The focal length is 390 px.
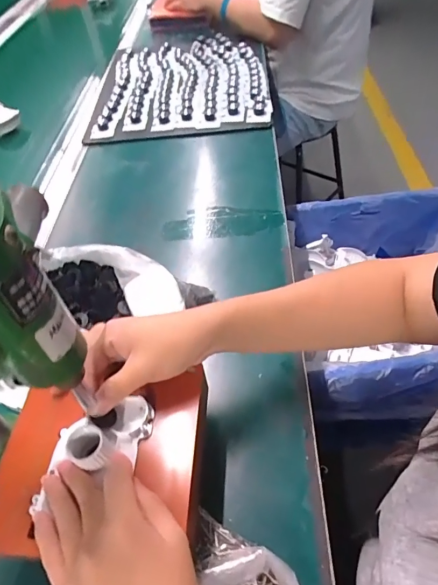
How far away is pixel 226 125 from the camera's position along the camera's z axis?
2.417ft

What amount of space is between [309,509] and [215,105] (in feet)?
2.32

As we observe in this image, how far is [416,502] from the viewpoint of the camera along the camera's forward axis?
0.27 metres

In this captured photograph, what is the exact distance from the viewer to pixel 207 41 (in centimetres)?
95.6

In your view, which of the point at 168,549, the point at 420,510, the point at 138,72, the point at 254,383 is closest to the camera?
the point at 168,549

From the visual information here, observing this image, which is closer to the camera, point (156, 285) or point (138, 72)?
point (156, 285)

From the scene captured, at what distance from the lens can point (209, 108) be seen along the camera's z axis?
75.5 centimetres

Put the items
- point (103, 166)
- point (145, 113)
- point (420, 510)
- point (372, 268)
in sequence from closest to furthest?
point (420, 510), point (372, 268), point (103, 166), point (145, 113)

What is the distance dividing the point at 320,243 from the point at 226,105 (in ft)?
1.06

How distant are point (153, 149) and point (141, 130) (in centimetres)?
6.7

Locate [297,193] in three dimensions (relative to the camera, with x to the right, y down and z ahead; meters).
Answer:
(0.334, -0.417, 1.695)

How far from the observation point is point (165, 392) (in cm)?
32.2

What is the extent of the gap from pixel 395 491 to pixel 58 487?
26.0cm

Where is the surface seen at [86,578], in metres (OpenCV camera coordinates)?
(-0.073, 0.157, 0.207)

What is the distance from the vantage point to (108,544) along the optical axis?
0.21 meters

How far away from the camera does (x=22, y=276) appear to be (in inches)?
7.01

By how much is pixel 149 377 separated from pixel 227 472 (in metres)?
0.13

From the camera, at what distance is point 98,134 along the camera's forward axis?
0.75 m

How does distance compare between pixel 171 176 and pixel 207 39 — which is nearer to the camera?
pixel 171 176

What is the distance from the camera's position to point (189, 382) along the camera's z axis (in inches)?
12.91

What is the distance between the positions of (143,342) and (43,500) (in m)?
0.13

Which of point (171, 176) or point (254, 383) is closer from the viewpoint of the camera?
point (254, 383)

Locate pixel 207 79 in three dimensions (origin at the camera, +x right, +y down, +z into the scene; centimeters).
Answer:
(-2.3, -43.8, 84.3)
